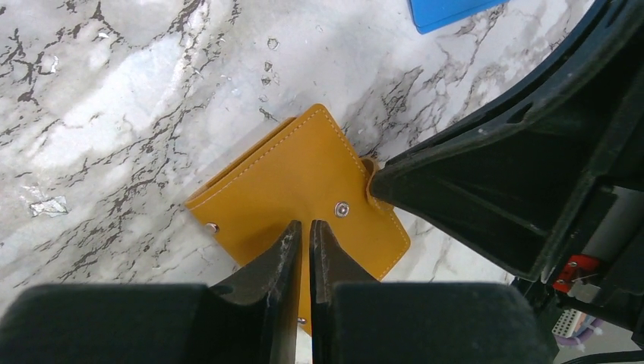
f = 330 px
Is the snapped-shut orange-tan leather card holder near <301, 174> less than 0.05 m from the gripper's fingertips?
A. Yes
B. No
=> A.
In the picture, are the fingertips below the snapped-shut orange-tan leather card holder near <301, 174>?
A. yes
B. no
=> A.
